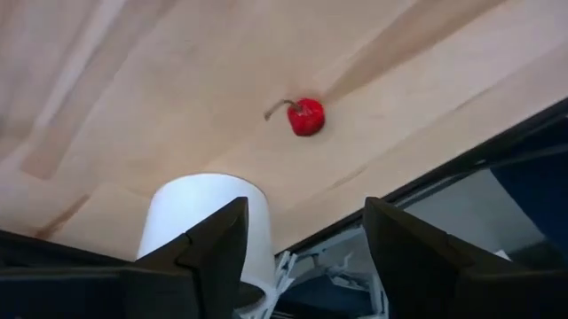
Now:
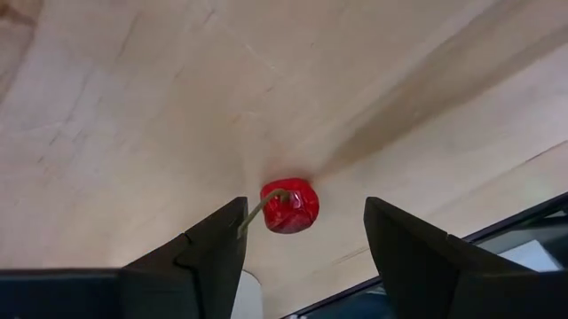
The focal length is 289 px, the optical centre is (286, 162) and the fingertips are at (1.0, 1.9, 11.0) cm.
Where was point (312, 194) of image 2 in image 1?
[320, 109]
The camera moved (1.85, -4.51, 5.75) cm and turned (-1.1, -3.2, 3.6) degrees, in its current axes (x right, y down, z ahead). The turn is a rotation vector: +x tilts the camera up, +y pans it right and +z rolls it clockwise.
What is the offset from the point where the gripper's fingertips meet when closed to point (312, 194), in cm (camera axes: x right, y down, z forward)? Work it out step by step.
In image 1: (320, 109)
Lens distortion: small
With the camera's turn undone = (320, 109) rotated by (1.1, 3.2, -3.6) degrees = (333, 100)
Parallax in y = 100 − 194 = -94 px
Pixels from centre = 100 − 162 = -62 px
Depth = (focal length × move down − pixels from centre × move ahead) ÷ parallax = (289 × (-4.51) − (-62) × 5.75) ÷ (-94) = (-1303.39 − (-356.5)) ÷ (-94) = -946.89 ÷ (-94) = 10.1 cm
Right of the camera = (x − centre x) × depth ÷ focal length = (312 − 286) × 10.1 ÷ 289 = 0.9 cm
Down from the camera = (y − centre y) × depth ÷ focal length = (194 − 162) × 10.1 ÷ 289 = 1.1 cm
From the fingertips = (right, down, depth) − fingertips = (0.9, 1.1, 10.1) − (1.0, 1.9, 11.0) = (-0.1, -0.8, -0.9) cm
Between the fingers? maybe
